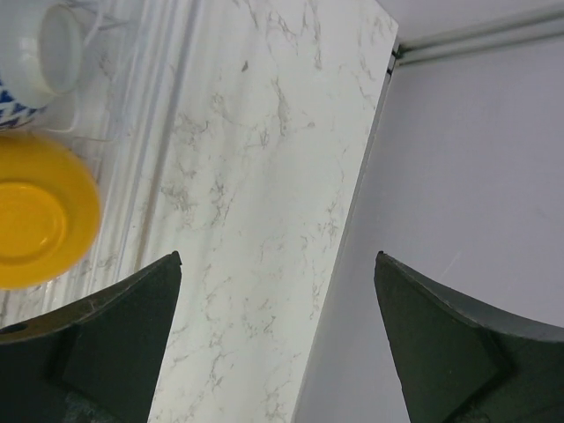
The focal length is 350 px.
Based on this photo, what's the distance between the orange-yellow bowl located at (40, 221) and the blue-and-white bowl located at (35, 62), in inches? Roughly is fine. 4 in
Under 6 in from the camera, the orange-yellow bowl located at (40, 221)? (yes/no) no
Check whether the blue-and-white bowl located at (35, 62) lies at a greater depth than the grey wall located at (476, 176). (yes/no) no
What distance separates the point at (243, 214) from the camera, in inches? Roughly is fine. 15 in
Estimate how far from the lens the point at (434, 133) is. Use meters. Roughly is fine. 0.50 m
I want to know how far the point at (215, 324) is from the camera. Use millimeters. 393 mm
